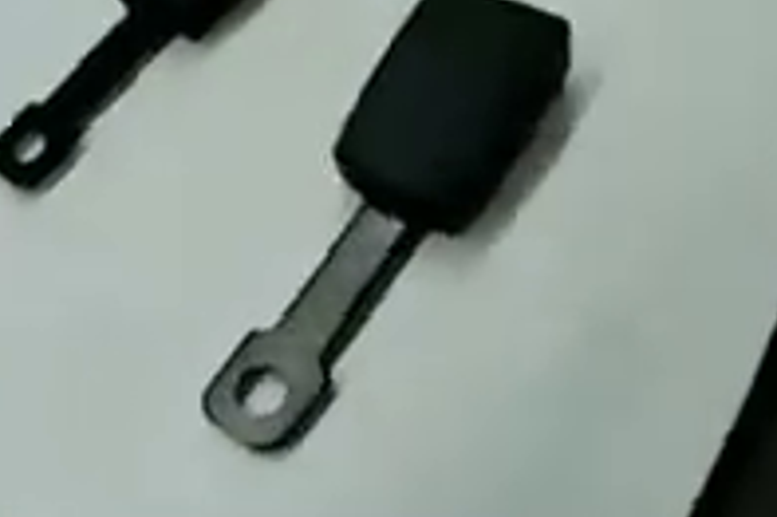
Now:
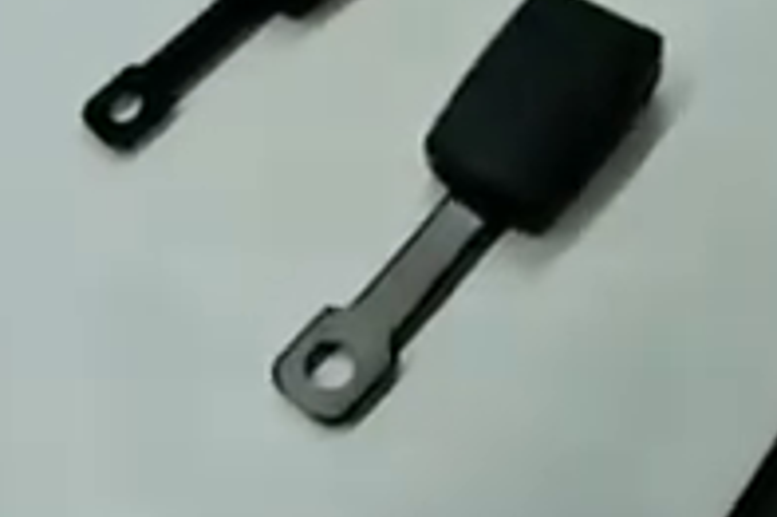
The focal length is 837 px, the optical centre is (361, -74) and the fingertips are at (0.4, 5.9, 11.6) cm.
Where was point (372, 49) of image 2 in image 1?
[273, 62]
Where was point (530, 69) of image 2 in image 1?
[434, 67]
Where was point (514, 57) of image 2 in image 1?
[417, 57]
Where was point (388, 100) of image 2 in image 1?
[292, 113]
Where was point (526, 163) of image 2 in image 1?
[439, 164]
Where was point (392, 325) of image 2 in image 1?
[320, 343]
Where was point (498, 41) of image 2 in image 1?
[399, 42]
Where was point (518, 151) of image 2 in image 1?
[430, 153]
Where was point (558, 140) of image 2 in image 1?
[470, 137]
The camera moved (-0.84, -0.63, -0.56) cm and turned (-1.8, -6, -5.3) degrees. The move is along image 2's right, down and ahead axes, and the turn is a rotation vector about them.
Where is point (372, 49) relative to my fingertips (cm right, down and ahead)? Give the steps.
In image 1: (273, 62)
Lens distortion: too large to triangulate
Depth by eye: about 29.5 cm
Right of the camera = (x - centre x) * depth / focal length = (372 - 361) * 29.5 / 837 = 0.4 cm
Down from the camera = (y - centre y) * depth / focal length = (49 - (-74)) * 29.5 / 837 = 4.3 cm
Offset = (right, down, depth) - fingertips = (0.4, 4.3, 29.5) - (0.4, 5.9, 11.6) = (0.0, -1.6, 17.9) cm
Between the fingers? no
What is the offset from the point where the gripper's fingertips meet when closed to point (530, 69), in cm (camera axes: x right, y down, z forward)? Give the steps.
In image 1: (434, 67)
Lens distortion: too large to triangulate
Depth by eye: about 24.7 cm
Right of the camera = (x - centre x) * depth / focal length = (530 - 361) * 24.7 / 837 = 5.0 cm
Down from the camera = (y - centre y) * depth / focal length = (69 - (-74)) * 24.7 / 837 = 4.2 cm
Offset = (right, down, depth) - fingertips = (5.0, 4.2, 24.7) - (0.4, 5.9, 11.6) = (4.6, -1.7, 13.1) cm
Between the fingers? no
